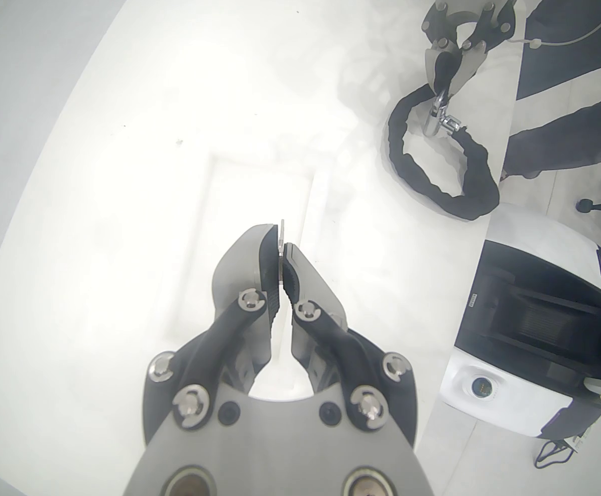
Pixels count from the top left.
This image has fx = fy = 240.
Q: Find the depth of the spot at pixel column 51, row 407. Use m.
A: It's about 0.256 m away.
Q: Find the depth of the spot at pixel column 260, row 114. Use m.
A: It's about 0.310 m away.
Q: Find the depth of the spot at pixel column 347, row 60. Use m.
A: It's about 0.326 m away.
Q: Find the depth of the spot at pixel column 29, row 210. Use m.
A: It's about 0.273 m away.
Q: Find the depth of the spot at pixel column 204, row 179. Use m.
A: It's about 0.295 m away.
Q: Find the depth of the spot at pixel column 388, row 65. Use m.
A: It's about 0.330 m away.
